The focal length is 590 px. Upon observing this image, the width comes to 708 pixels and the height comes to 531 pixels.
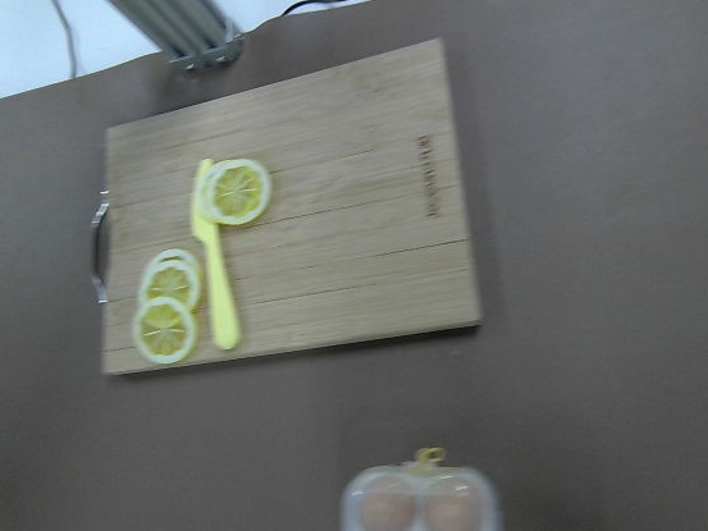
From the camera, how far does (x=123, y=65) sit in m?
0.607

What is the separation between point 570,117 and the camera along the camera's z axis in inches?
18.31

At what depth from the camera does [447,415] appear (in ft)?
1.460

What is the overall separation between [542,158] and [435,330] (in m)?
0.159

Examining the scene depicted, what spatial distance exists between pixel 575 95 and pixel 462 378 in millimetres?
239

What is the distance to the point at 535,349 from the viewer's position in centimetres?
43.7

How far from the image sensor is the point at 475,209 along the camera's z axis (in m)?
0.471

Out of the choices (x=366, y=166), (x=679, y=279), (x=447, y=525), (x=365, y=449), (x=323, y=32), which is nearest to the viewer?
(x=447, y=525)

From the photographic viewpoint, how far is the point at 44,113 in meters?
0.627

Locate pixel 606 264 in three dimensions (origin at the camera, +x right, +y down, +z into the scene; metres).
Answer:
(0.185, -0.001, 0.436)

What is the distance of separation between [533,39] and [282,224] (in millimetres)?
257

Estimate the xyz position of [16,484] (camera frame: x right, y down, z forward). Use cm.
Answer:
(-31.2, 20.2, 54.2)

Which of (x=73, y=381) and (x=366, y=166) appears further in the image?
(x=73, y=381)

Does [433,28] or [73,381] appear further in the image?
[73,381]

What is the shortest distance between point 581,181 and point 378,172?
0.157 meters

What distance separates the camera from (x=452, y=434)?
1.448ft

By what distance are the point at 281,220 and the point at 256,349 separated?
11.0 cm

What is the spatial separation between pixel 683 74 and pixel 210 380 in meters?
0.447

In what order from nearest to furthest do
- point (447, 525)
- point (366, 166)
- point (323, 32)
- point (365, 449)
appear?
point (447, 525), point (365, 449), point (366, 166), point (323, 32)

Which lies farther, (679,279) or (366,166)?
(366,166)

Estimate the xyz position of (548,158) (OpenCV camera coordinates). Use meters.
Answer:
(0.152, -0.084, 0.463)

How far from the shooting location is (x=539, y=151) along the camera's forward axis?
1.529 feet

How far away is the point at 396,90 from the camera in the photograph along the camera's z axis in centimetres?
49.4
